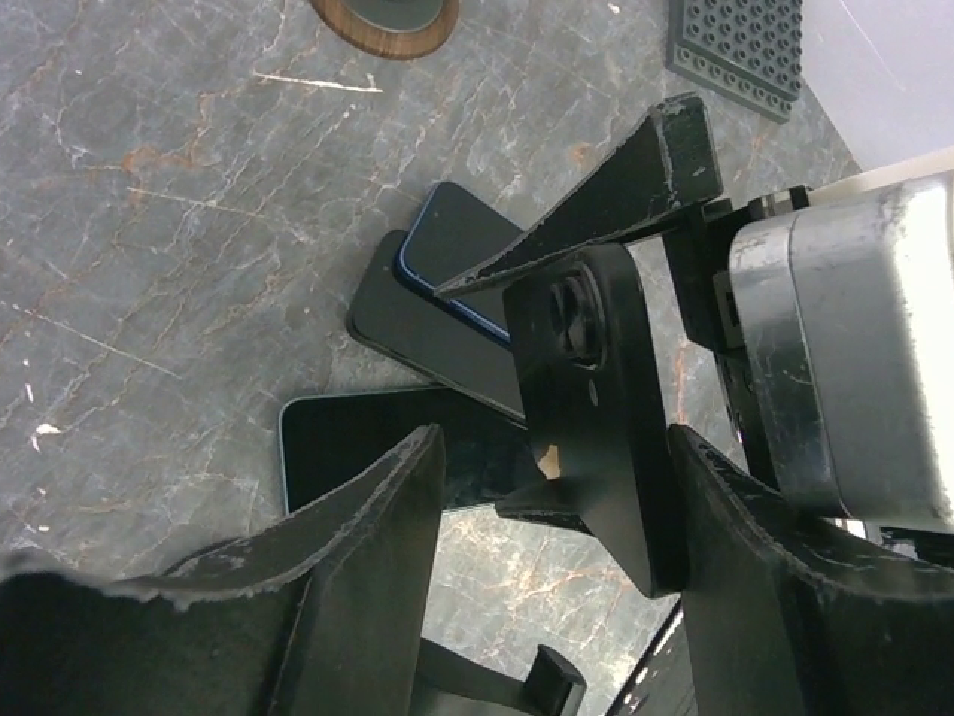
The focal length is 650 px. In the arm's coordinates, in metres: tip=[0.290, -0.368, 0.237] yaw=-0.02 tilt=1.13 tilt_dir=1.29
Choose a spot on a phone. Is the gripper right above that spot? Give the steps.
Phone: at (339, 428)
Where the gripper would land: (557, 440)
Gap right in the image ≈ -0.013 m
Gap up in the image ≈ 0.017 m
Image right, in the arm's axes = (cos(yaw), sin(yaw)) = (cos(-0.02), sin(-0.02)) = (1.000, -0.020)
Image up, in the arm's axes = (-sin(yaw), cos(yaw)) = (0.020, 1.000)
Move = gap right · image right + gap up · image up = -0.013 · (1.000, -0.020) + 0.017 · (0.020, 1.000) = (-0.013, 0.017) m
New position = tip + move = (0.290, -0.368) + (-0.013, 0.017) = (0.277, -0.351) m
Distance to move = √((-0.013)² + 0.017²) = 0.021 m
Lined up (within 0.02 m)? 0.021 ≥ 0.02, so no
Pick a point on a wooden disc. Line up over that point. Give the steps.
Wooden disc: at (400, 45)
Where the gripper would land: (557, 440)
Gap right in the image ≈ 0.007 m (measured in the arm's xy plane; from this camera angle, the point appears left of the landing spot)
Gap up in the image ≈ 0.241 m
Image right, in the arm's axes = (cos(yaw), sin(yaw)) = (cos(-0.02), sin(-0.02)) = (1.000, -0.020)
Image up, in the arm's axes = (-sin(yaw), cos(yaw)) = (0.020, 1.000)
Move = gap right · image right + gap up · image up = 0.007 · (1.000, -0.020) + 0.241 · (0.020, 1.000) = (0.012, 0.241) m
New position = tip + move = (0.290, -0.368) + (0.012, 0.241) = (0.302, -0.127) m
Distance to move = √(0.012² + 0.241²) = 0.241 m
Lined up already (within 0.02 m)? 0.241 ≥ 0.02, so no
